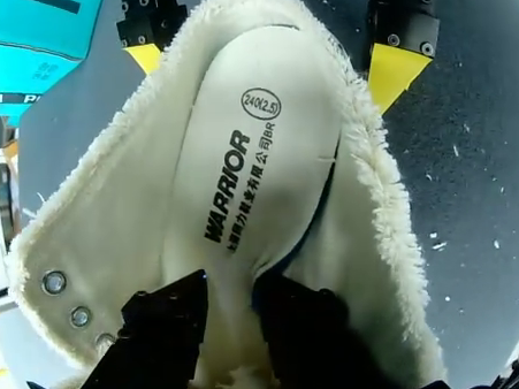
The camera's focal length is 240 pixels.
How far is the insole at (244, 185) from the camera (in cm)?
9.3
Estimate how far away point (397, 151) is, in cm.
8.8
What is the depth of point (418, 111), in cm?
8.1
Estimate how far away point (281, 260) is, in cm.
9.9
